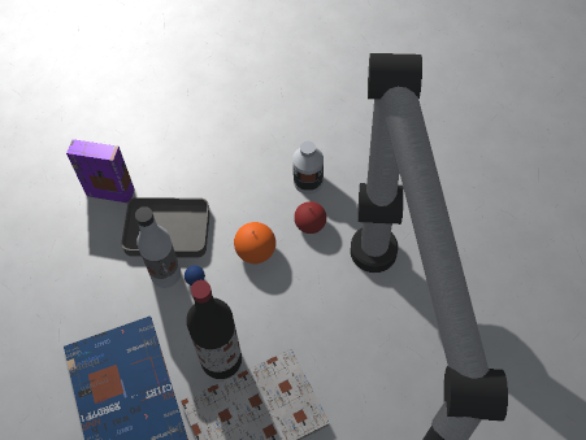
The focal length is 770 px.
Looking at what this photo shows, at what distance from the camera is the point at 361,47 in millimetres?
1778

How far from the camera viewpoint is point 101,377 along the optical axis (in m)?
1.386

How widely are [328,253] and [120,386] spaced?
0.463 metres

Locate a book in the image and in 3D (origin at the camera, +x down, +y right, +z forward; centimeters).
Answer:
(254, 414), at (33.5, -6.8, 134.2)

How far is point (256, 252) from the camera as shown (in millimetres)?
1449

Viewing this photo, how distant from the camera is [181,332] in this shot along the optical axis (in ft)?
4.714

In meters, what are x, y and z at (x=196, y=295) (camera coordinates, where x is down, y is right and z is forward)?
(0.112, -0.143, 1.144)

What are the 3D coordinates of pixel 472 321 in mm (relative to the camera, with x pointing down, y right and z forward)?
(137, 244, 1071)

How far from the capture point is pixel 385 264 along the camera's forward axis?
1463 mm

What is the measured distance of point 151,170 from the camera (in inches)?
63.77

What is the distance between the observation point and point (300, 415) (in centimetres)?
134.0

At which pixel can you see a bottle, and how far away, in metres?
(156, 249), 1.357 metres

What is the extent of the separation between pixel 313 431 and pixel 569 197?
695 mm

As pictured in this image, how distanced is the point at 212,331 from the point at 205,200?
0.397 meters

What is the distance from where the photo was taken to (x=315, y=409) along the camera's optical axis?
4.413 feet
